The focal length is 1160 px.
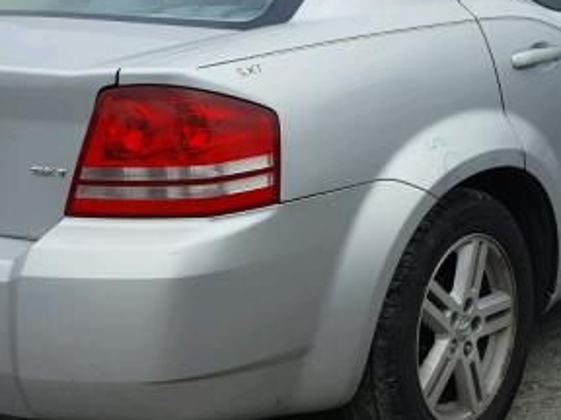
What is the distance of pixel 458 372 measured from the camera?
2866mm

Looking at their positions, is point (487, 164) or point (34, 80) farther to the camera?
point (487, 164)

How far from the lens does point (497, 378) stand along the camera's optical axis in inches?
118

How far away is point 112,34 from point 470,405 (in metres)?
1.26

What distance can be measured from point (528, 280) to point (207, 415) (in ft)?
3.39

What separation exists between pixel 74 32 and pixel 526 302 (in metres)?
1.34

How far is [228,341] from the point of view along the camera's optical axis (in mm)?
2341

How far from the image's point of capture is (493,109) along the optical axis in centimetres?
286

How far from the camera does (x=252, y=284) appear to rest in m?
2.33

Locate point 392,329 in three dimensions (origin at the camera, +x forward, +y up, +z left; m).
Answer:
(2.60, -0.27, -0.25)

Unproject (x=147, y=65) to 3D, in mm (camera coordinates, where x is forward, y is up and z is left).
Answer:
(2319, 291, 268)

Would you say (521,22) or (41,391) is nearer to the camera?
(41,391)

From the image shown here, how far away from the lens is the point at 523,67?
2978 mm

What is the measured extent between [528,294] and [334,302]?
787 millimetres

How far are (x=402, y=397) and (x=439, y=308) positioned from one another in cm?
25

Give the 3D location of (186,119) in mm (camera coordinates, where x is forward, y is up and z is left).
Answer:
(2299, 180, 187)

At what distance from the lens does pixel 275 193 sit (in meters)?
2.34

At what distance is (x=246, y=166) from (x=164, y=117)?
19cm

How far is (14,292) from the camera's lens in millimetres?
2326

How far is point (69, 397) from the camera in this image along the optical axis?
237 centimetres
